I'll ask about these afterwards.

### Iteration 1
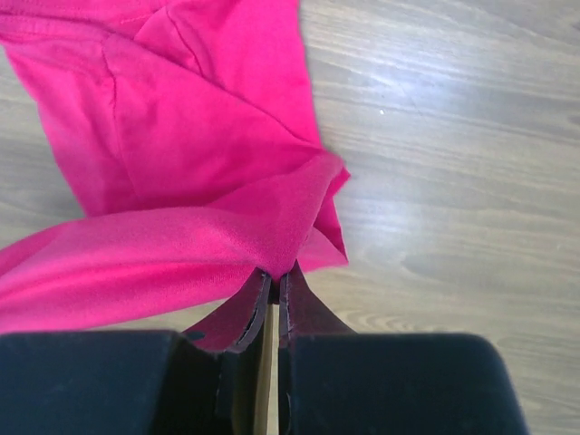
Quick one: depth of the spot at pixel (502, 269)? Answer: Estimated at 32.6 centimetres.
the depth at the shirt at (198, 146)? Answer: 28.4 centimetres.
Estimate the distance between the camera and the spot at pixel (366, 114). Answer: Maybe 27.7 centimetres.
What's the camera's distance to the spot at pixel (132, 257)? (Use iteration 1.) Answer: The spot at pixel (132, 257) sits about 15.4 centimetres away.
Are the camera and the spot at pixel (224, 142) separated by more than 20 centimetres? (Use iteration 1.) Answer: Yes.

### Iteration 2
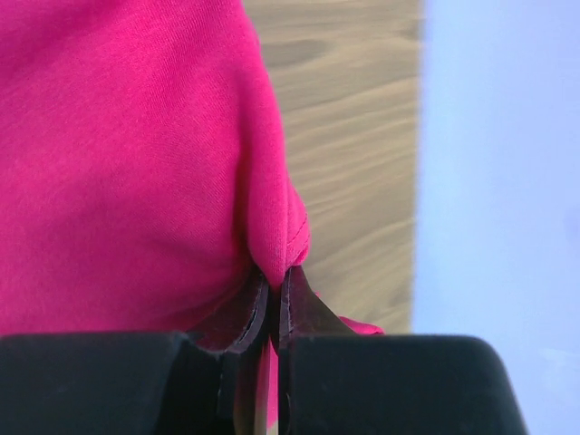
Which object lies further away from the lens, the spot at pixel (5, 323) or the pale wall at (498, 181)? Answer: The pale wall at (498, 181), by depth.
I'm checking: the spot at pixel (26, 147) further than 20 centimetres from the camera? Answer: No.
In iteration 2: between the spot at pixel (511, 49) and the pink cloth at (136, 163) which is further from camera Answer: the spot at pixel (511, 49)
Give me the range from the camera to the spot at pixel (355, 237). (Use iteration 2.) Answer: Roughly 21.5 centimetres from the viewpoint.
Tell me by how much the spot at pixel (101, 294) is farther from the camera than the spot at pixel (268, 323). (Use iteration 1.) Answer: 7.6 centimetres farther.
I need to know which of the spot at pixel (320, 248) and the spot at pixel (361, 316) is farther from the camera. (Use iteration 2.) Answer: It would be the spot at pixel (361, 316).
